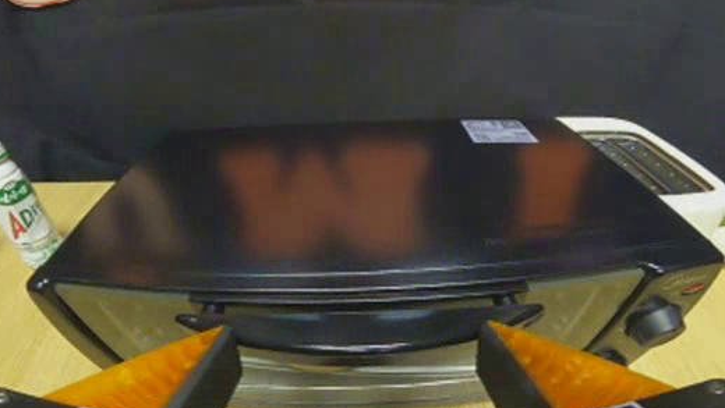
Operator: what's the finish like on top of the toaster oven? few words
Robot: glossy black, with blurry reflections
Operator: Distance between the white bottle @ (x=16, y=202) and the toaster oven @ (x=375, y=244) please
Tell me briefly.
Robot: The distance is about 44.2 cm.
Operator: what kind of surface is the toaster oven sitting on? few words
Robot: light wood-look tabletop
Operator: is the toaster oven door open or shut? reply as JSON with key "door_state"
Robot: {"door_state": "shut"}
